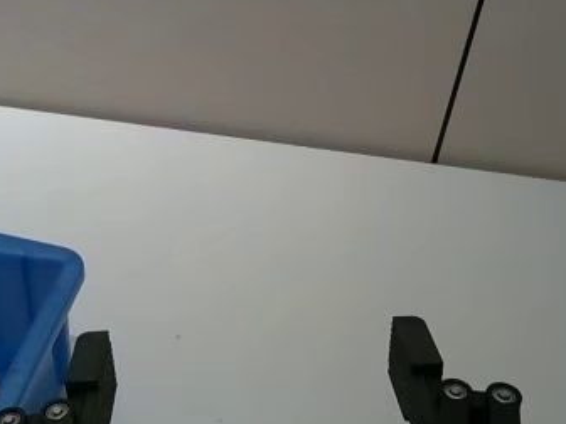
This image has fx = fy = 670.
What's the distance to pixel column 546, row 147 from the camera position?
[A] 0.262 m
[B] 0.127 m
[C] 1.106 m
[D] 0.538 m
D
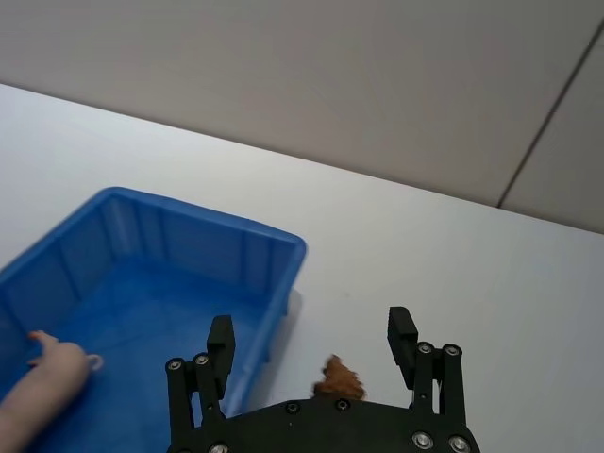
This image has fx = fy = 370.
What's the distance to the pink doll at pixel column 42, row 382 from the camera position?
[A] 0.336 m
[B] 0.227 m
[C] 0.154 m
B
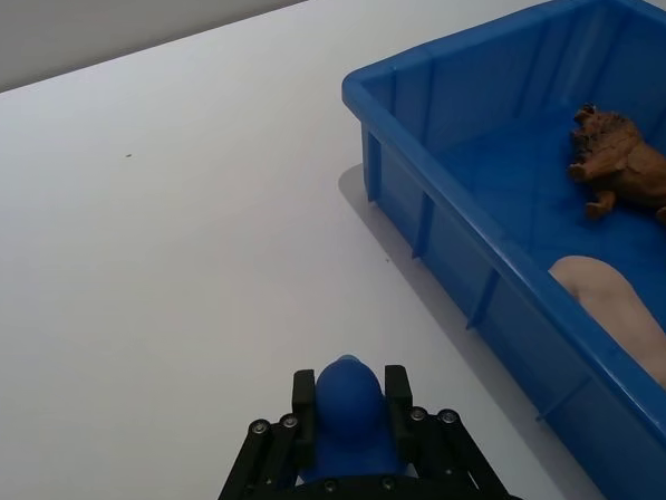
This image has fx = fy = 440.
What's the distance to the box at pixel column 436, row 199 from the camera position?
[A] 0.160 m
[B] 0.242 m
[C] 0.106 m
[D] 0.070 m
A
